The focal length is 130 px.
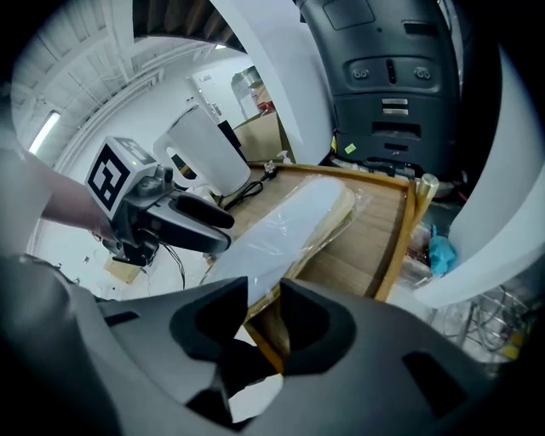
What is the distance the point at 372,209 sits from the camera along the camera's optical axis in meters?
0.153

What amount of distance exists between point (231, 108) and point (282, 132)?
2990mm

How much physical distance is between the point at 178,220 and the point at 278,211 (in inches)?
5.41

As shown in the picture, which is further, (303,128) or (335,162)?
(335,162)

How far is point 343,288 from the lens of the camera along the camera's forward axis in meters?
0.120

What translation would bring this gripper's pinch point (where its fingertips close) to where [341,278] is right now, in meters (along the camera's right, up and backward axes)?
(0.093, -0.016, -0.020)

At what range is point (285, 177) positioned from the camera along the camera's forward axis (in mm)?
301

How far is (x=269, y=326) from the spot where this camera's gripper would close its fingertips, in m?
0.078

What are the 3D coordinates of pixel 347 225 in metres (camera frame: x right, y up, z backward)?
(0.111, -0.010, -0.161)

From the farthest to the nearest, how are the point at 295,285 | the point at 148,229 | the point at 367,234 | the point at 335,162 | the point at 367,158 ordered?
the point at 335,162, the point at 367,158, the point at 367,234, the point at 148,229, the point at 295,285

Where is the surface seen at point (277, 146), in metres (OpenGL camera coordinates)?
(0.061, 0.407, -0.670)

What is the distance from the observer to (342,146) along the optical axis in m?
0.566

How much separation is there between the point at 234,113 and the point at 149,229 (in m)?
3.586

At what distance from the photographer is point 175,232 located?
0.121 meters

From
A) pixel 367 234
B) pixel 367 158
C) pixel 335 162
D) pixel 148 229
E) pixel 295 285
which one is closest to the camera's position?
pixel 295 285

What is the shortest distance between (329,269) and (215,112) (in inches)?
139.79

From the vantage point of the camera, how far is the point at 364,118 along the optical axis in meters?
0.381

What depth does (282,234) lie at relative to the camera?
169 millimetres

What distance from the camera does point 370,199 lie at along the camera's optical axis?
163 millimetres

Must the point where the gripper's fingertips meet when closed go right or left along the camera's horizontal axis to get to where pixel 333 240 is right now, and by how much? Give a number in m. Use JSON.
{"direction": "right", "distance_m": 0.096}

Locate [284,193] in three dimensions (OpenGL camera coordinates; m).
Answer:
(0.039, 0.052, -0.269)

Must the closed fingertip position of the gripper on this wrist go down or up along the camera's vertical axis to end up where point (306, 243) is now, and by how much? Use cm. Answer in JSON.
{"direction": "up", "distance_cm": 2.3}

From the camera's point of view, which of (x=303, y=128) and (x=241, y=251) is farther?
(x=303, y=128)

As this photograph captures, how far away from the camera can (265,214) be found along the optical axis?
0.858ft

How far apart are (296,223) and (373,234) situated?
0.334ft

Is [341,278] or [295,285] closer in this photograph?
[295,285]

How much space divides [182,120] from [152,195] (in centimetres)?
24.0
